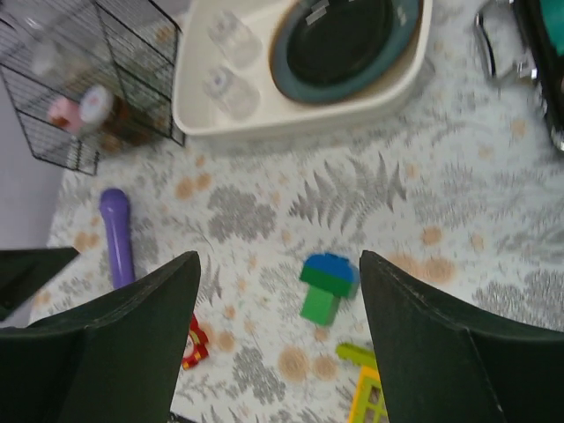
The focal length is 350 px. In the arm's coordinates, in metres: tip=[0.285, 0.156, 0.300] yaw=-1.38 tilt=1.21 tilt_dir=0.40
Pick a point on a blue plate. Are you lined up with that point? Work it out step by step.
Blue plate: at (298, 90)
Going straight down, the gripper lands at: (401, 293)
Error right in the image: about -0.103 m
Error up in the image: about 0.270 m
Image right, in the arm's axes = (cos(yaw), sin(yaw)) = (cos(-1.38), sin(-1.38)) = (0.190, -0.982)
Image up, in the arm's axes = (-sin(yaw), cos(yaw)) = (0.982, 0.190)
Move = error right * image right + error up * image up = -0.103 * (0.190, -0.982) + 0.270 * (0.982, 0.190) = (0.246, 0.152) m
Goal = tip + move = (0.285, 0.156) + (0.246, 0.152) = (0.531, 0.308) m
Distance to move = sqrt(0.246^2 + 0.152^2) = 0.289 m
Lined up (within 0.02 m)? 0.289 >= 0.02, so no
